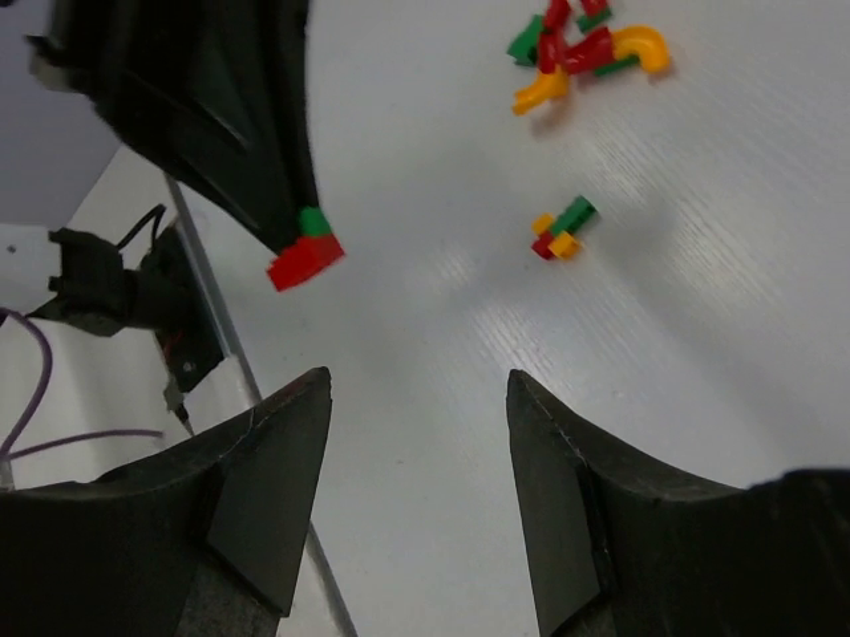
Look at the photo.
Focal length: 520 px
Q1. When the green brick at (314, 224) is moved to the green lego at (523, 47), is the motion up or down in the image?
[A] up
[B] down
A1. [A] up

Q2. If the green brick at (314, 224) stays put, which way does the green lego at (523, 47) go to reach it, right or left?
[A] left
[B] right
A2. [A] left

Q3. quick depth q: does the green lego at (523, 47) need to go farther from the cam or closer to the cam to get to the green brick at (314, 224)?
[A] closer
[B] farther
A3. [A] closer

